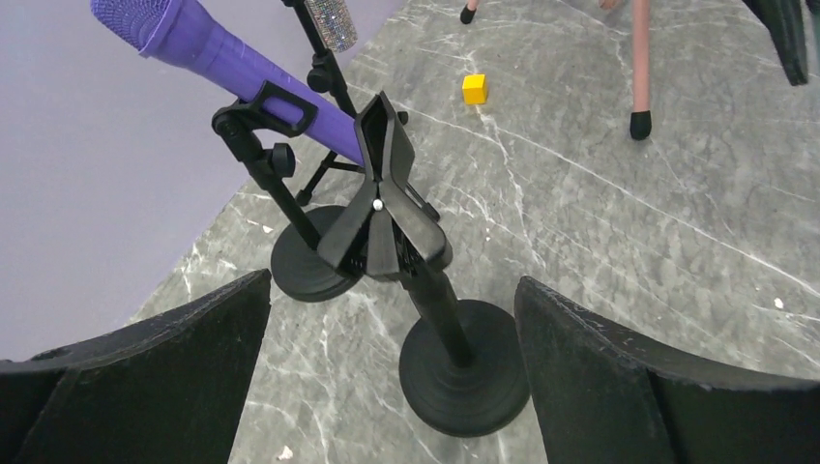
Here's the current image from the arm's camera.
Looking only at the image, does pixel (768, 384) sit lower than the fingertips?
Yes.
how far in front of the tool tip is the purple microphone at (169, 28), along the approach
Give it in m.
Roughly 0.160 m ahead of the tips.
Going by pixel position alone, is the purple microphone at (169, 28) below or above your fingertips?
The purple microphone at (169, 28) appears above the fingertips in the shot.
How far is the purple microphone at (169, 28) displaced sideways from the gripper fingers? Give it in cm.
My estimate is 13.3 cm to the left.
